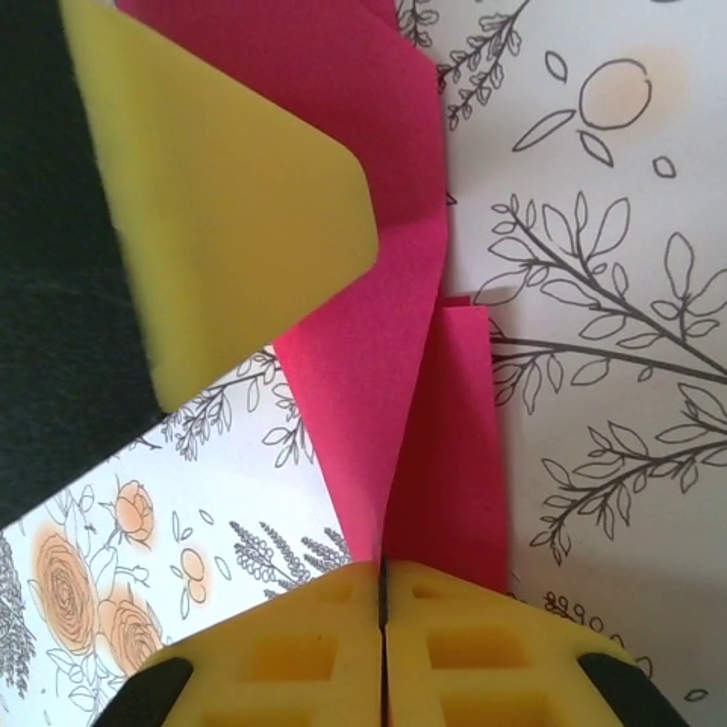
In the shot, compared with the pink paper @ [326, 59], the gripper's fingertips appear lower.
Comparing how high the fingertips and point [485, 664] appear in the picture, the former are higher.
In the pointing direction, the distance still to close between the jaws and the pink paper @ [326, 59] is 4 centimeters.
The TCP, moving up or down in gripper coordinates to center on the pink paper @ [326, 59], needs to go 8 centimeters up.
